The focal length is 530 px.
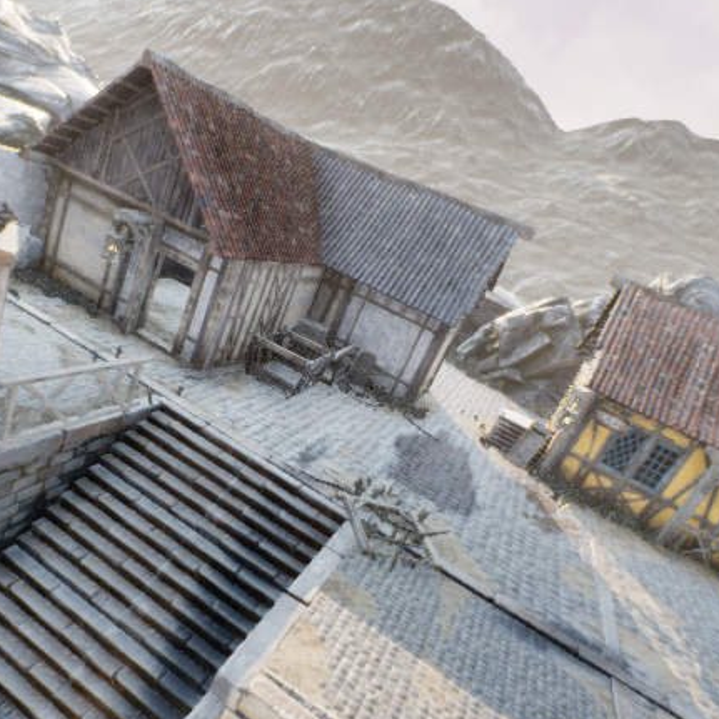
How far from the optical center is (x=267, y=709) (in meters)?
5.45

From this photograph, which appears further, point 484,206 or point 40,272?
point 484,206

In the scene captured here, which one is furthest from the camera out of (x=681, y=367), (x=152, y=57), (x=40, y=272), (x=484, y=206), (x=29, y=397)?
(x=484, y=206)

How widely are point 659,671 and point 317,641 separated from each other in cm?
640

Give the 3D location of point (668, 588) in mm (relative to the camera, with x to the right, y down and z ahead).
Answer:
(6896, 5192, 12471)

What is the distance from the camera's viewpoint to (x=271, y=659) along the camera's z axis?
6031 mm

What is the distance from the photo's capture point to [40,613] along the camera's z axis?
7.68 m

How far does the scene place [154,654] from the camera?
7680 mm

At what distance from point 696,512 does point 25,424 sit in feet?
52.0

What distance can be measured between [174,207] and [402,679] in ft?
33.3

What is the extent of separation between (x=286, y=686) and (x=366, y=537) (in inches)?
127

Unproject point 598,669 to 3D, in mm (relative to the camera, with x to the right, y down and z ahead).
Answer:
(3730, 4920, 8563)

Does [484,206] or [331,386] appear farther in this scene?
[484,206]

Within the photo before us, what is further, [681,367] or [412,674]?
[681,367]

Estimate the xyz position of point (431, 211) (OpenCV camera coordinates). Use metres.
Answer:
(2.10, -4.45, 16.70)

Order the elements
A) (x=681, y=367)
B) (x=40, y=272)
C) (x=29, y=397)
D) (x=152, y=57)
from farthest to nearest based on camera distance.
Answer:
(x=681, y=367), (x=40, y=272), (x=152, y=57), (x=29, y=397)

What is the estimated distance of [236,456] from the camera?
9982 millimetres

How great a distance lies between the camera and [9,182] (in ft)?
41.3

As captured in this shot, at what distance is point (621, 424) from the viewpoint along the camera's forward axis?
14.5 meters

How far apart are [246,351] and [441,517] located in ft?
21.9

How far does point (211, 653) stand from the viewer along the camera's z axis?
7.78 metres

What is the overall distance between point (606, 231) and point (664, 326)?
2901 inches

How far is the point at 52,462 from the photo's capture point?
834 cm
